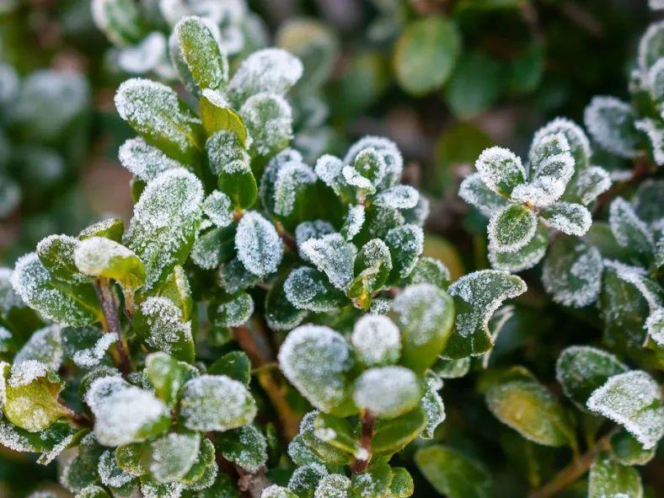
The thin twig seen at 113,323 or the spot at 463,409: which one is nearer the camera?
The nearer one is the thin twig seen at 113,323.
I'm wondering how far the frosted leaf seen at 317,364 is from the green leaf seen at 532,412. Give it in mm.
The distance is about 66 millimeters.
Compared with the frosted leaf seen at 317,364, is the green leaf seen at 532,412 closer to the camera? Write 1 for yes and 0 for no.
0
